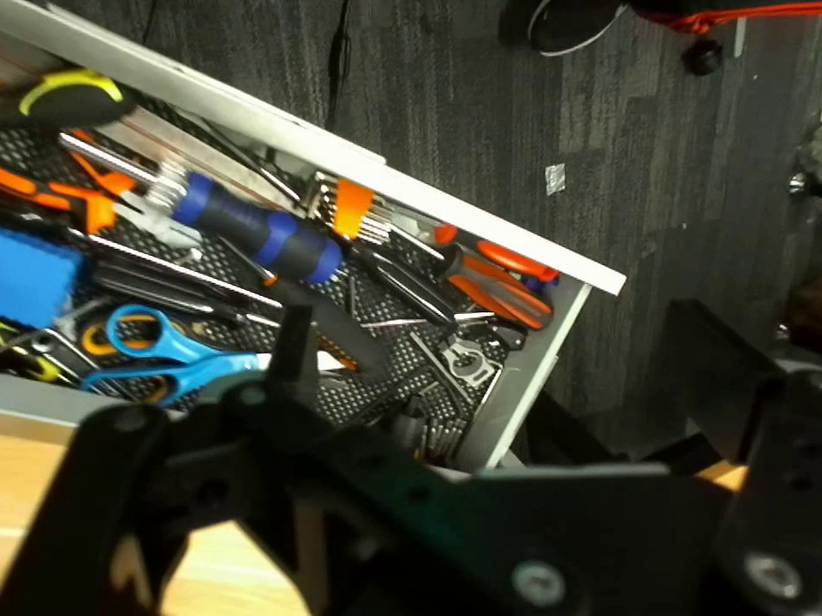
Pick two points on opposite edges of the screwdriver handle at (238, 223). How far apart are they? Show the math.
Real size: about 10.3 cm
Opposite edges: (182, 199), (337, 267)
Size in pixels = sqrt((337 - 182)^2 + (267 - 199)^2) = 169 px
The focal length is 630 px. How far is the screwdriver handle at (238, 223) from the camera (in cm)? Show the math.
Distance from the camera = focal length * real size / size in pixels = 630 * 10.3 / 169 = 38.4 cm
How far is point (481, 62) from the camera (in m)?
1.13
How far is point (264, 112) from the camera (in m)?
0.34
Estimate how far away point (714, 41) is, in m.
1.24
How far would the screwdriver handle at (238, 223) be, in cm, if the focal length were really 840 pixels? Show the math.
Distance from the camera = focal length * real size / size in pixels = 840 * 10.3 / 169 = 51.2 cm
